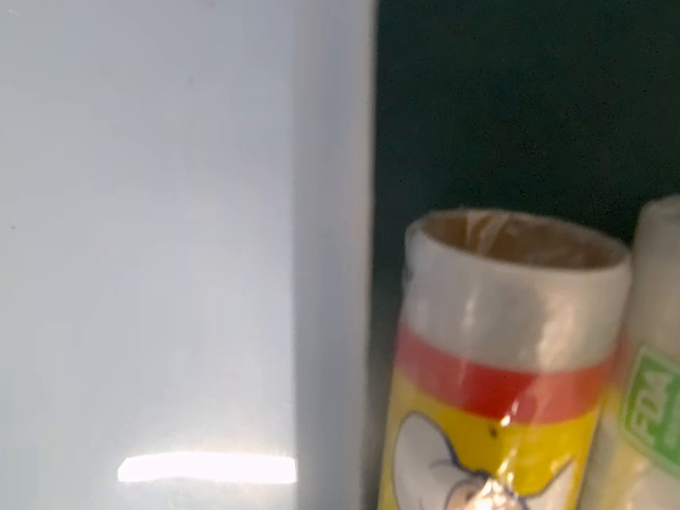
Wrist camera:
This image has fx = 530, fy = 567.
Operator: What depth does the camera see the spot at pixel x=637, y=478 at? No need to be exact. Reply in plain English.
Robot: From where the picture was taken, the spot at pixel x=637, y=478 is about 10 centimeters away.
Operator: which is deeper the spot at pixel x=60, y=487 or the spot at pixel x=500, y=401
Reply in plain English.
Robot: Depth comparison of the spot at pixel x=60, y=487 and the spot at pixel x=500, y=401: the farther is the spot at pixel x=60, y=487.
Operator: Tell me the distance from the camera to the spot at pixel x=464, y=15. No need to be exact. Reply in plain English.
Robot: Relative to the camera, the spot at pixel x=464, y=15 sits at a depth of 11 centimeters.
